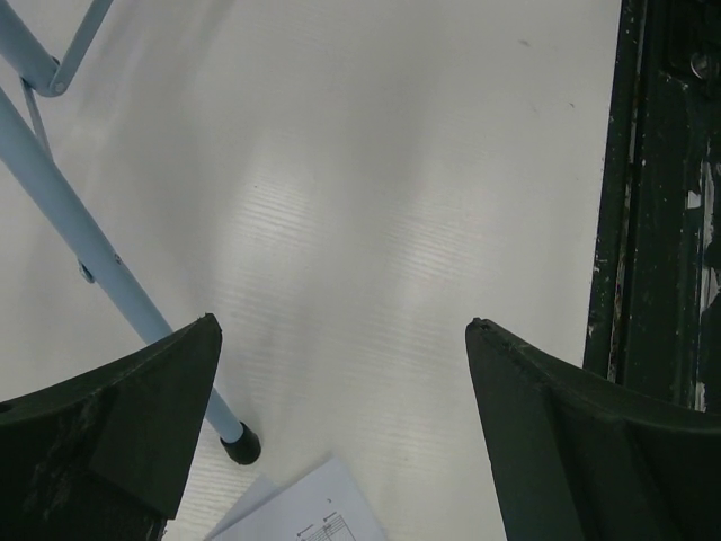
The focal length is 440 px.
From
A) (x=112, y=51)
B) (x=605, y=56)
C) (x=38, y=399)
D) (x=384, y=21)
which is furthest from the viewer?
(x=605, y=56)

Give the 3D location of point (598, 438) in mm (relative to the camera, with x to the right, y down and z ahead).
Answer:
(37, 26, 69)

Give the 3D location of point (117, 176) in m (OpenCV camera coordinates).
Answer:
(-0.169, -0.068, 0.300)

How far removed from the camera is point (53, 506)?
0.229 ft

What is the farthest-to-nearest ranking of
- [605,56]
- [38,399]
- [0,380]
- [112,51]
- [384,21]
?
[605,56]
[384,21]
[112,51]
[0,380]
[38,399]

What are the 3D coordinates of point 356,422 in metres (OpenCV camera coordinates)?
(-0.005, 0.099, 0.297)

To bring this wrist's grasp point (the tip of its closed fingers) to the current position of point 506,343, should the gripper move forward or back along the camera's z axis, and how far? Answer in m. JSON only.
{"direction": "back", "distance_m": 0.033}

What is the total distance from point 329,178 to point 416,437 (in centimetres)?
19.4

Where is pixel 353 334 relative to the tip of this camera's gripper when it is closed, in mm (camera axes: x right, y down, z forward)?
(-1, 22, 159)

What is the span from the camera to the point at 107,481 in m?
0.084

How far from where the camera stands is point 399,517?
0.955 ft

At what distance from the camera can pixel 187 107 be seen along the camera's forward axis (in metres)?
0.317

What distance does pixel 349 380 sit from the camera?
30.2cm

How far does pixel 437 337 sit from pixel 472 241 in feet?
0.258

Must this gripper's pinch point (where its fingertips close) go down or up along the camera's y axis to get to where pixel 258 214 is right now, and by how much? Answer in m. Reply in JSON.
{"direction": "up", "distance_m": 0.062}

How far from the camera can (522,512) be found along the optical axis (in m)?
0.101

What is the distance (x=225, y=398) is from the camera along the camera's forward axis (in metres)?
0.286

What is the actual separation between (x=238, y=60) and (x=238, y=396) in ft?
0.805

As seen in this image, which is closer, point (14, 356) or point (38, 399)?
point (38, 399)

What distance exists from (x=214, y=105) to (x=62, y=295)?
166mm

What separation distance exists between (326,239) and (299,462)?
152mm

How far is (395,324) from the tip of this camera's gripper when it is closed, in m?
0.169

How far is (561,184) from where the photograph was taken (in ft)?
1.182

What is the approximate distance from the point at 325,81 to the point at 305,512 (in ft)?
1.008

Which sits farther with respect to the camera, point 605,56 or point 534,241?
point 605,56

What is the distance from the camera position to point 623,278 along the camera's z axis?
35.7 cm

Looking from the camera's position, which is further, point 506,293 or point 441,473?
point 506,293
